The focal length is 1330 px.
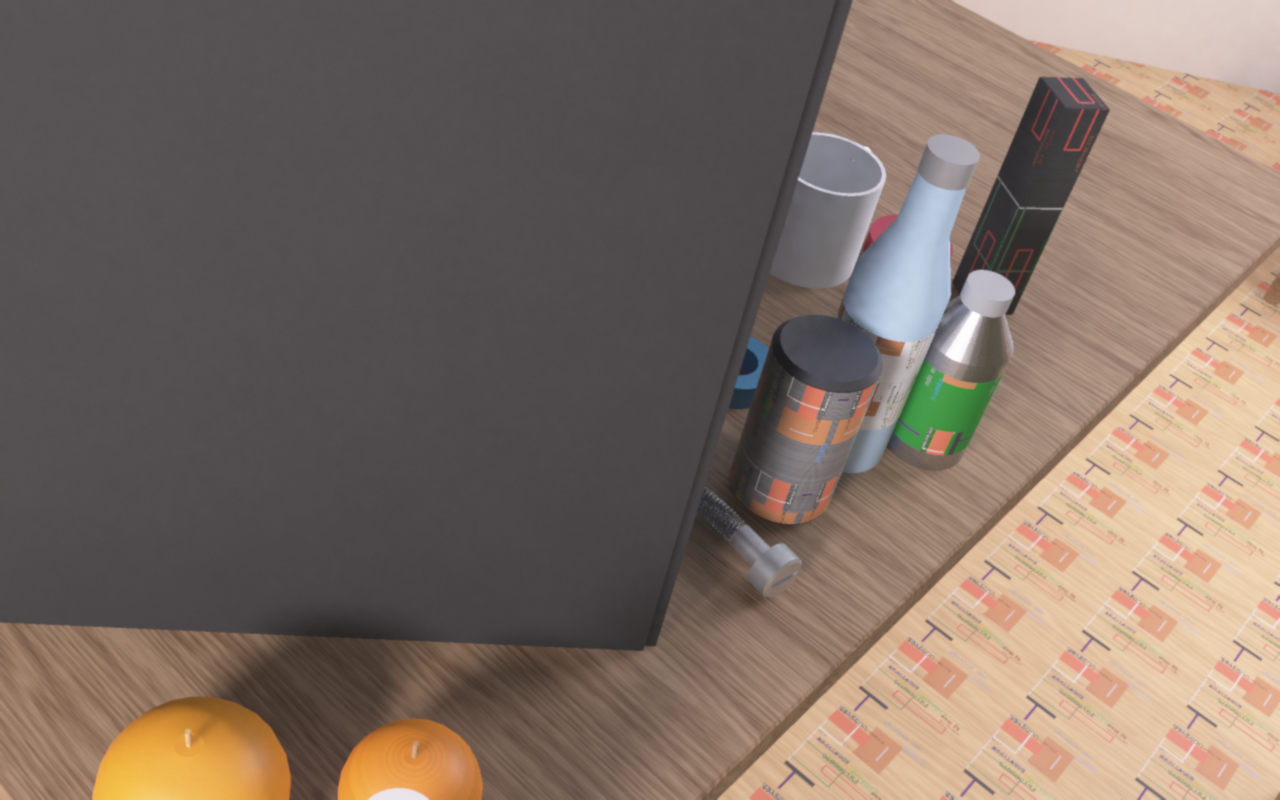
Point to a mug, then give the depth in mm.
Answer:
(828, 216), 966 mm

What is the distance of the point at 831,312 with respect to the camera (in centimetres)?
99.4

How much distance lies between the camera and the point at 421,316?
22.09 inches

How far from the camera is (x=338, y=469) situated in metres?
0.621

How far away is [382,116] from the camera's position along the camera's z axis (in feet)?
1.619

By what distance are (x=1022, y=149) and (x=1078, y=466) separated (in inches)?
44.48

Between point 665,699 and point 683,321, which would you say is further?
point 665,699

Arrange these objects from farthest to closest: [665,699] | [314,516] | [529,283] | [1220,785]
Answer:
[1220,785], [665,699], [314,516], [529,283]

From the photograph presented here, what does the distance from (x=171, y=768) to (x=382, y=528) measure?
0.149m

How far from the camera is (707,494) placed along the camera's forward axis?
31.67 inches

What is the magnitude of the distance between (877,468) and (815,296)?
0.584ft

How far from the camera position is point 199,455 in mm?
608

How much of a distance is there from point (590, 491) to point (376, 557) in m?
0.116

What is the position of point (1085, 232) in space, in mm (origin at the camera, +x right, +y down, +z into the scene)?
(382, -144, 1138)

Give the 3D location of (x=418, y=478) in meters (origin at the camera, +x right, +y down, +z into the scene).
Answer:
(-0.105, 0.037, 0.629)

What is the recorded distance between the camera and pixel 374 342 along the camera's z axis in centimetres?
56.9

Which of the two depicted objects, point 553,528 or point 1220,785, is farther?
point 1220,785

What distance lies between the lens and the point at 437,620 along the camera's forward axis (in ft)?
2.316
